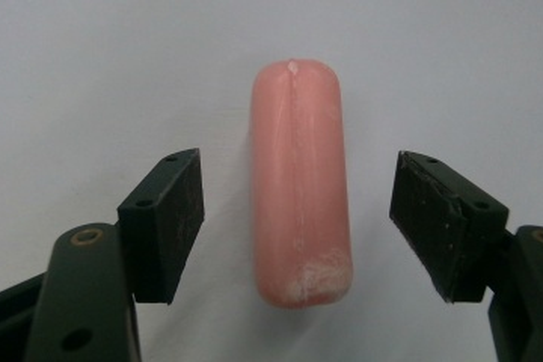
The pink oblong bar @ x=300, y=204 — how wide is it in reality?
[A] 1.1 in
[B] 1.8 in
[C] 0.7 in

A

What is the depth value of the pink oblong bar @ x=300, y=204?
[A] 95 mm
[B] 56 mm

A

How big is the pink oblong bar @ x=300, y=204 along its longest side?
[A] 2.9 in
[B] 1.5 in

A

